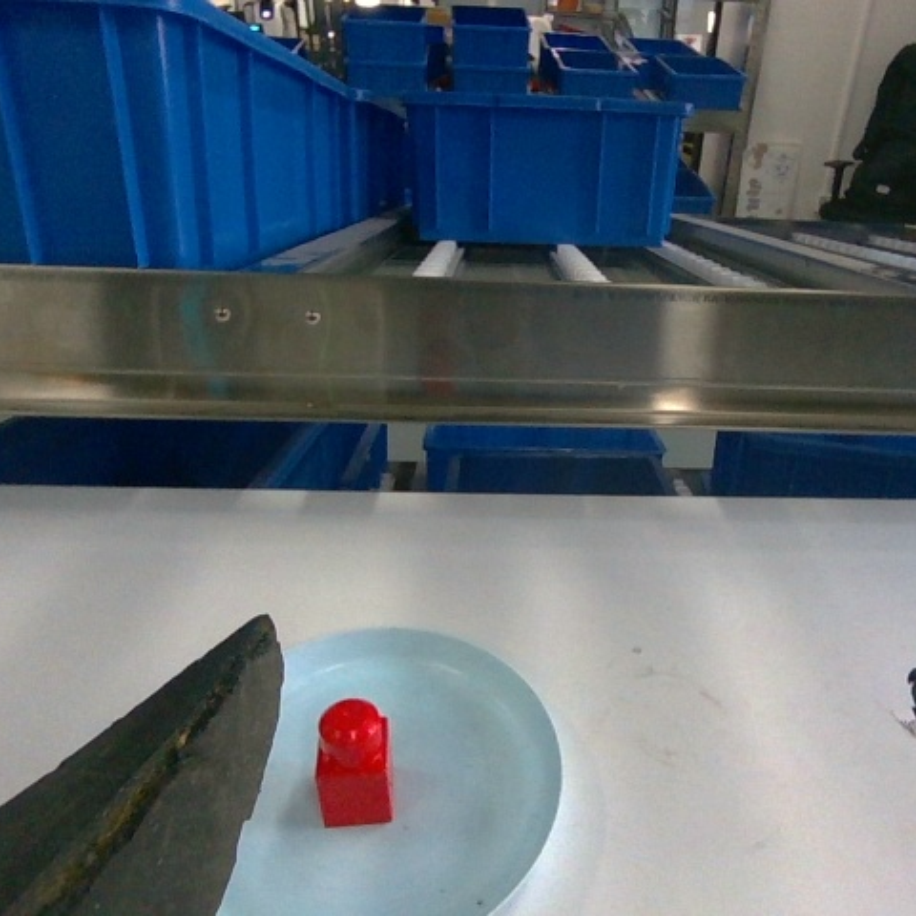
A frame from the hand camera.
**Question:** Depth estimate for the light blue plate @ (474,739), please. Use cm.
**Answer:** That's 39.4 cm.

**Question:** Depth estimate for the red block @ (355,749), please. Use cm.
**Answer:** That's 32.5 cm.

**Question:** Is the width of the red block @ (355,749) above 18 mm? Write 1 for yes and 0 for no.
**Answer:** 1

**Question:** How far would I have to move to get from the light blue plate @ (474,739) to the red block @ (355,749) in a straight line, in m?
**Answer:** Best guess: 0.085 m.

